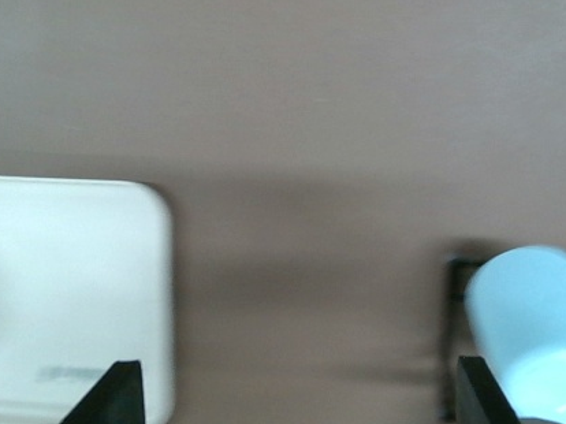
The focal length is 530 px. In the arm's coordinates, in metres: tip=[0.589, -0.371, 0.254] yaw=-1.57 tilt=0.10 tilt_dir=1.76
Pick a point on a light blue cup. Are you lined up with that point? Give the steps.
Light blue cup: at (540, 331)
Where the gripper would land: (357, 209)
Offset right in the image ≈ 0.103 m
Offset up in the image ≈ -0.035 m
Image right, in the arm's axes = (cos(yaw), sin(yaw)) = (cos(-1.57), sin(-1.57)) = (0.001, -1.000)
Image up, in the arm's axes = (-sin(yaw), cos(yaw)) = (1.000, 0.001)
Move = offset right * image right + offset up * image up = 0.103 * (0.001, -1.000) + (-0.035) * (1.000, 0.001) = (-0.035, -0.103) m
Target = tip + move = (0.589, -0.371) + (-0.035, -0.103) = (0.554, -0.474) m
Length of the move = sqrt((-0.035)^2 + (-0.103)^2) = 0.109 m
Lined up (within 0.02 m)? 0.109 >= 0.02, so no
